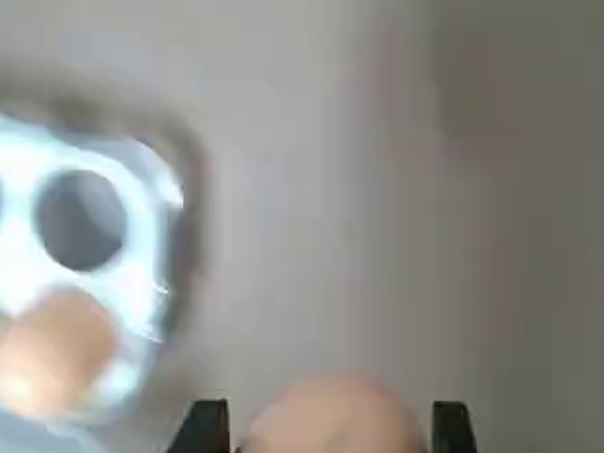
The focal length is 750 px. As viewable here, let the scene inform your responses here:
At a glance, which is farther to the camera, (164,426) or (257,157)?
(164,426)

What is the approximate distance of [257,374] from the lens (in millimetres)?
310

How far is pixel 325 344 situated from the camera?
0.301 meters

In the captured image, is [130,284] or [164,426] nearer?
[130,284]

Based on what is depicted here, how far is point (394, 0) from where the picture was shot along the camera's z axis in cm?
25.9

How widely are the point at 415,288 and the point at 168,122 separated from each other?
11.3 cm

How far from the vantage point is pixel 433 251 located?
28.3 centimetres

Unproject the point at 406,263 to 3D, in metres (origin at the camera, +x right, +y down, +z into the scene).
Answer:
(0.040, 0.014, 0.286)

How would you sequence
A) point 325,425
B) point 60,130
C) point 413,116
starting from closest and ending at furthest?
point 325,425 < point 413,116 < point 60,130

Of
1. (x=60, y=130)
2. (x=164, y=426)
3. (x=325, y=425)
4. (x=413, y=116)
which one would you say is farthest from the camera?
(x=164, y=426)

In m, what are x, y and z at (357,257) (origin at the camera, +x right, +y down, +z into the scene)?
(0.022, 0.012, 0.288)

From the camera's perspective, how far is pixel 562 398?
29.1 cm

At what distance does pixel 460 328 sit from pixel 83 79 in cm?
17.1

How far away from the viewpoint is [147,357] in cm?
31.4

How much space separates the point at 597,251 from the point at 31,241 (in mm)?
210

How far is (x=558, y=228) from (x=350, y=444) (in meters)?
0.163

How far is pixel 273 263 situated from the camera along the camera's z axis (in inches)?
11.60

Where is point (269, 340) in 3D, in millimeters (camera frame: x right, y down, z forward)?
(-12, 45, 304)

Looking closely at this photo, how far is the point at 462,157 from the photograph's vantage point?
27.1cm

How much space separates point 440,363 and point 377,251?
5.3 cm

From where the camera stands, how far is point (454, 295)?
0.940 ft

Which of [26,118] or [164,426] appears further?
[164,426]

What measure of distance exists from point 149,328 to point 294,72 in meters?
0.118
